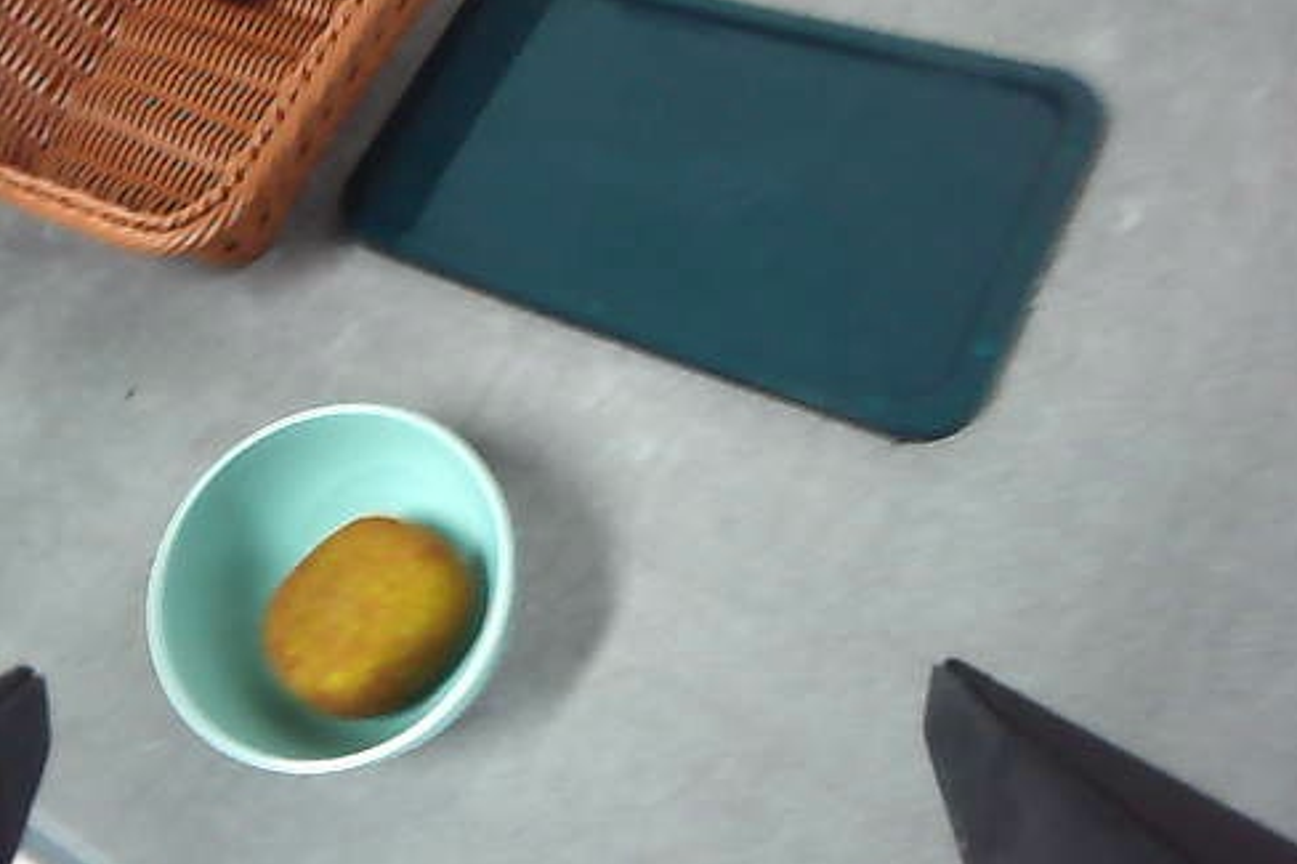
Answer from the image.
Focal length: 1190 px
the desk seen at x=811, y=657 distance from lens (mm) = 383
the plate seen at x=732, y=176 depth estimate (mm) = 465
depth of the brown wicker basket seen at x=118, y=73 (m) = 0.566
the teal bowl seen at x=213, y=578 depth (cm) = 40.9
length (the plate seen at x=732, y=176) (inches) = 10.6
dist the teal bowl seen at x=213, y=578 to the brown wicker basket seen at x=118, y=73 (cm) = 27.9
